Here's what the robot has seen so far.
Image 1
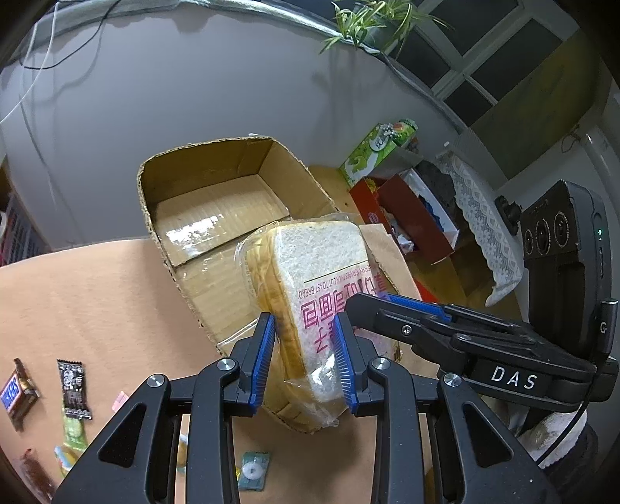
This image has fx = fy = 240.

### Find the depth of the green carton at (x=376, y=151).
70.7 cm

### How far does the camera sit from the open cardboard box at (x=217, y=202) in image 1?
24.7 cm

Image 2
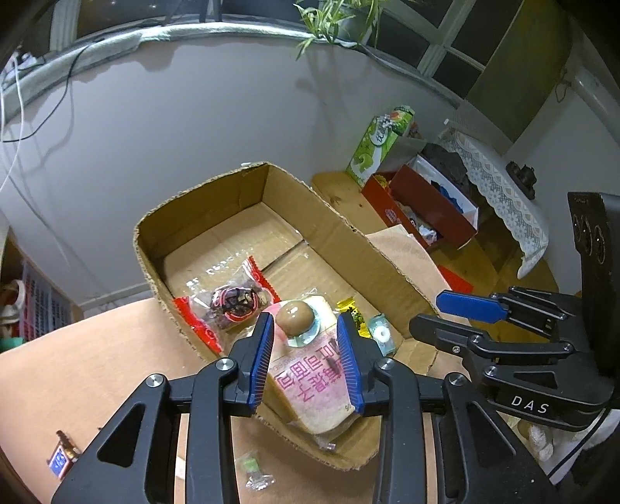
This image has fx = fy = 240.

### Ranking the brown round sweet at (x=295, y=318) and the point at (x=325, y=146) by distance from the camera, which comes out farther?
the point at (x=325, y=146)

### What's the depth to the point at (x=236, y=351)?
8.6 cm

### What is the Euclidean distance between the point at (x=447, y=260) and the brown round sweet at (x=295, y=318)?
77.2 cm

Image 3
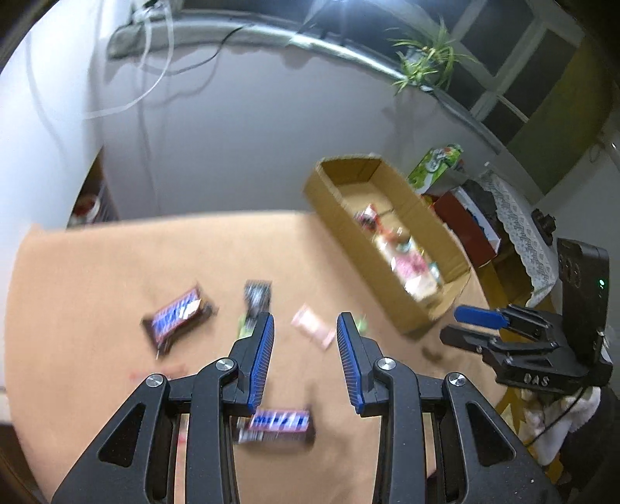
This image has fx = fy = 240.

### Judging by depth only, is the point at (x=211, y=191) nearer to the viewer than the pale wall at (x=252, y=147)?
no

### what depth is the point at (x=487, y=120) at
137.1 cm

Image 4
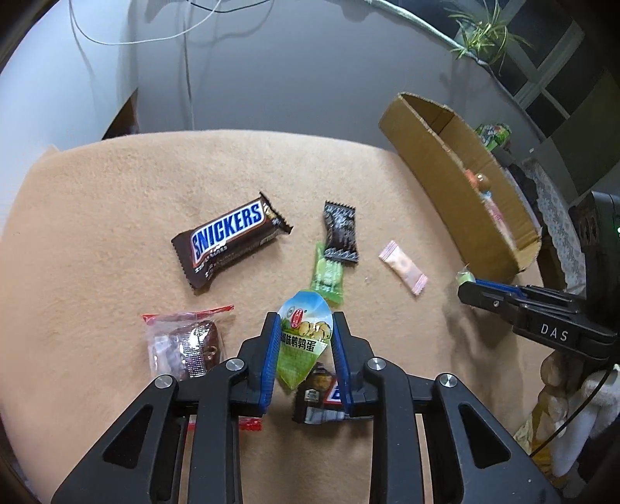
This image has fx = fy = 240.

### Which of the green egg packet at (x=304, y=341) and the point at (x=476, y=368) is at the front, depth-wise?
the green egg packet at (x=304, y=341)

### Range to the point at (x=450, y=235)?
23.6 cm

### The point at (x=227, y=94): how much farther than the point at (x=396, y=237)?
27.9 cm

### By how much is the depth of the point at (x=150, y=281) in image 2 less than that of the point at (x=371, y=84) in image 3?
36.6 cm

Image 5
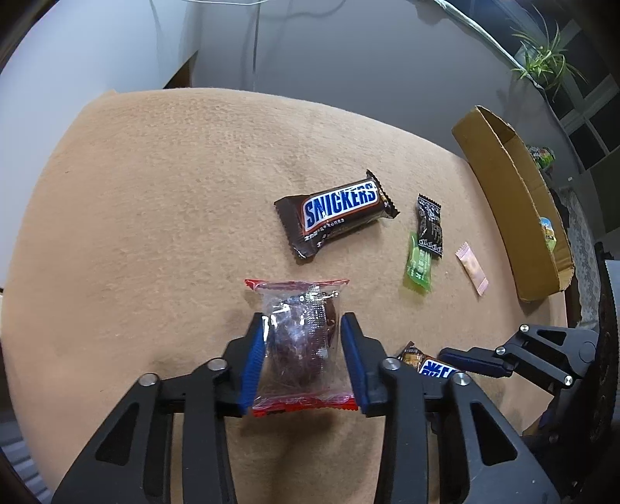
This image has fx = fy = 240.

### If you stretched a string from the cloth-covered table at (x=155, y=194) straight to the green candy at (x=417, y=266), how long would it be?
18.8 cm

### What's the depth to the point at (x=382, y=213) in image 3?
39.3 cm

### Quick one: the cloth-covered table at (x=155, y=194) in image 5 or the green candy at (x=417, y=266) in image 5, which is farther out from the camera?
the green candy

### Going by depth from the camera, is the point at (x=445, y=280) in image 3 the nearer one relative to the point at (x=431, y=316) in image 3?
no

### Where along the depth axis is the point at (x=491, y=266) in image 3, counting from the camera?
97.9 cm

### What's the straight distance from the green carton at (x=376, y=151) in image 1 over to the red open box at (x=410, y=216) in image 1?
24.1 cm

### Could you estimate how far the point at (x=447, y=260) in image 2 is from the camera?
74.6 cm

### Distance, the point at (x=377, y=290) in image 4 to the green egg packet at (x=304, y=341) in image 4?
8.6 cm

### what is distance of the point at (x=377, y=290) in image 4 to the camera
17.9 cm

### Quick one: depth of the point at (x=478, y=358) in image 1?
6.2 cm

